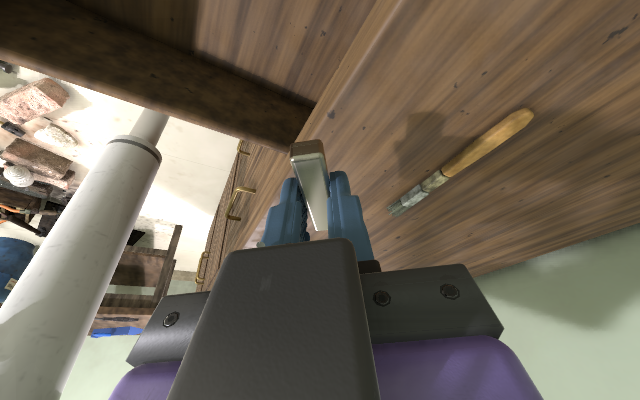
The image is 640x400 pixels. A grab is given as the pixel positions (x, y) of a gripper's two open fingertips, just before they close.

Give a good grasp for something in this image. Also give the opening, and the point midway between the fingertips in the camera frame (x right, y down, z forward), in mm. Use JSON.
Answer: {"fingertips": [[418, 169], [457, 178]], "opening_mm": 56, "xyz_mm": [130, -28, 264]}

